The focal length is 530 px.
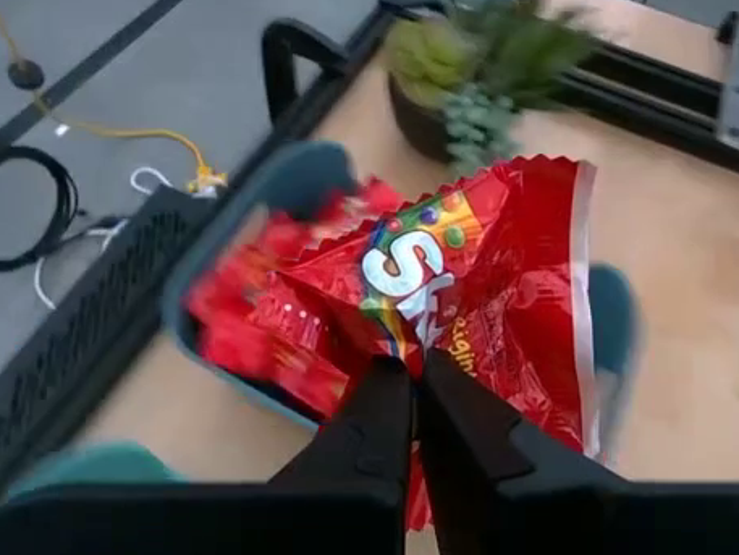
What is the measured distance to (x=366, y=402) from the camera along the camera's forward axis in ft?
0.258

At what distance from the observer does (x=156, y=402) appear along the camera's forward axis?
0.948ft

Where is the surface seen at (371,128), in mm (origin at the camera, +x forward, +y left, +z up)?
(398, -1, 112)

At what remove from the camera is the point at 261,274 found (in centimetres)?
25.8

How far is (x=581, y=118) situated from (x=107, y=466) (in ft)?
1.306

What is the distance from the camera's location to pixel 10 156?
1144 millimetres

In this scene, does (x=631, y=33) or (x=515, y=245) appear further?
(x=631, y=33)

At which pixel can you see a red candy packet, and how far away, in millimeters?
(482, 262), 113 millimeters

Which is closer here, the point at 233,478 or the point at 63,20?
the point at 233,478

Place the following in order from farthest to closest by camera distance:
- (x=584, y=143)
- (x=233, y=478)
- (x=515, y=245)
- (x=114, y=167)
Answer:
1. (x=114, y=167)
2. (x=584, y=143)
3. (x=233, y=478)
4. (x=515, y=245)

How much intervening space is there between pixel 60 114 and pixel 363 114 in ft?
4.725

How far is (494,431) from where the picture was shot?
6.9 cm

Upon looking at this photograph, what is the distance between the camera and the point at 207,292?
0.247 meters

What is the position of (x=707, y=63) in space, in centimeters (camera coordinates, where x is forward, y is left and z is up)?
(44.4, -29.0, 18.3)

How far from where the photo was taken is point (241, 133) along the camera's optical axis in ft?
4.906

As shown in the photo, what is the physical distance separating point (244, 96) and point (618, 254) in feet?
4.680

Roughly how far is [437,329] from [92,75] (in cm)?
180.3

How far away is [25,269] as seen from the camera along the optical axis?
1.253 metres
